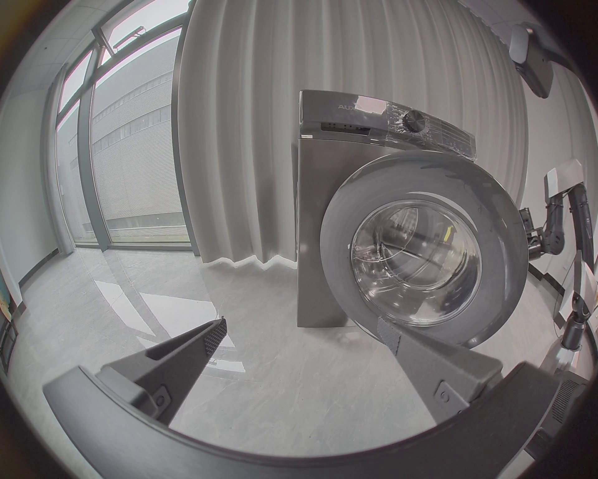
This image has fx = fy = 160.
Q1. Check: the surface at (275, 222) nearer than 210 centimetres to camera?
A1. Yes.

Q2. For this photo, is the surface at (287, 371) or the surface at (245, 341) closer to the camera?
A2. The surface at (287, 371).

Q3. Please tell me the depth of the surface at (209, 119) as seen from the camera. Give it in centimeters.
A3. 68.0 centimetres.

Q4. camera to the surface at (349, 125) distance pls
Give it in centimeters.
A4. 31.6 centimetres.

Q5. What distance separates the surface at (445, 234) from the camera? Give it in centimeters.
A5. 44.9 centimetres.

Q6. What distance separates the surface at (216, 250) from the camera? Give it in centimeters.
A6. 105.8 centimetres.

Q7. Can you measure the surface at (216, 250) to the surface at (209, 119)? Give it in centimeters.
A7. 81.7 centimetres.

